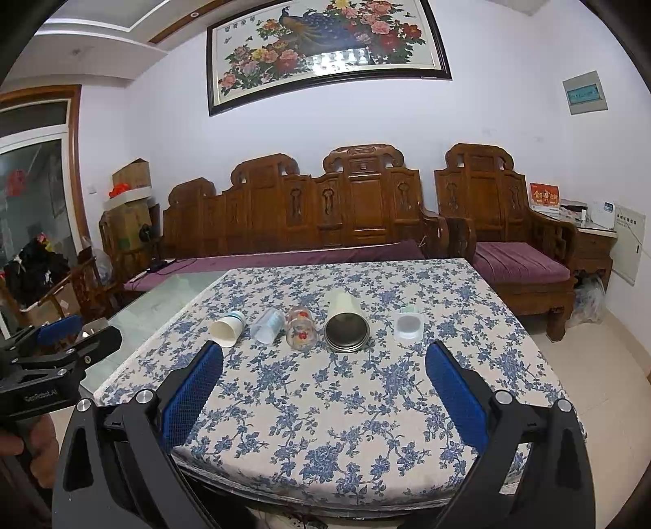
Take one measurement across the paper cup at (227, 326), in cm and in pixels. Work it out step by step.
Actual size ≈ 6.3 cm
Endpoints: (218, 319), (240, 336)
Apparent size = √((240 − 218)² + (336 − 319)²) = 28 px
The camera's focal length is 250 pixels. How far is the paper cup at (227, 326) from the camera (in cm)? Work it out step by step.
Depth = focal length × actual size / apparent size = 250 × 6.3 / 28 = 56.2 cm
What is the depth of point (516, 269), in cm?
89.3
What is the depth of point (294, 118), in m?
1.484
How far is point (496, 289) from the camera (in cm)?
89.7
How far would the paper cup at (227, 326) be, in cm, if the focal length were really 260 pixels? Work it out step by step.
Depth = focal length × actual size / apparent size = 260 × 6.3 / 28 = 58.5 cm
